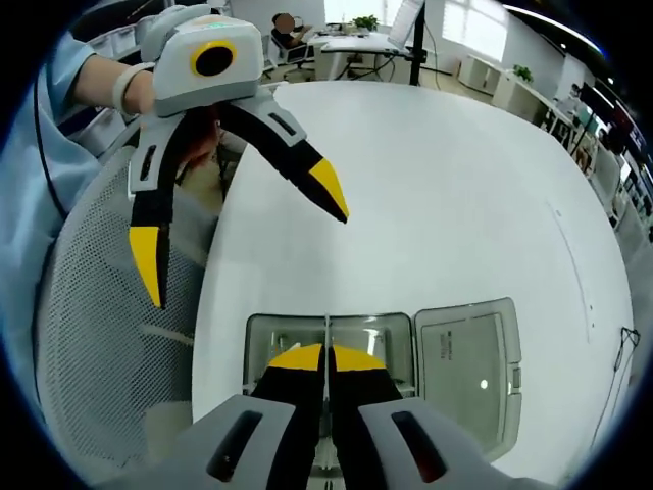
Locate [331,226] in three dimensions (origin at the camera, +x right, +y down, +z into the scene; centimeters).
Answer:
(0.4, -2.5, 23.0)

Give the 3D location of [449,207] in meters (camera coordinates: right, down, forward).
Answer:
(0.153, -0.052, 0.236)

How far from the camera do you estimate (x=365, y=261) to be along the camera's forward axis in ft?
0.681

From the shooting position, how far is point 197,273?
21.9cm

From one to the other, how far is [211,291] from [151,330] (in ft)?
0.312

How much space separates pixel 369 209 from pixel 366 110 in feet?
0.874

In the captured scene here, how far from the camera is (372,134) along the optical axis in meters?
0.316

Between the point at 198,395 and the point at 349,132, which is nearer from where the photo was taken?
the point at 198,395

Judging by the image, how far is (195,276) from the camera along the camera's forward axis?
21.7cm

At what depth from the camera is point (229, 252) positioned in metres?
0.221

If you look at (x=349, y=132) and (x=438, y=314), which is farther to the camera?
(x=349, y=132)

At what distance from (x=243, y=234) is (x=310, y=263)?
0.286ft

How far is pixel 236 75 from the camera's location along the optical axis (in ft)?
0.303

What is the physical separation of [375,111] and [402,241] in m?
0.304

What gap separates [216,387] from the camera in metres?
0.152

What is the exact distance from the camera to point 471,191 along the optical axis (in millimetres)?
250

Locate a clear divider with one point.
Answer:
[328, 330]

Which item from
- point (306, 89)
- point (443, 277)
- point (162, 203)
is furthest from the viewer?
point (306, 89)
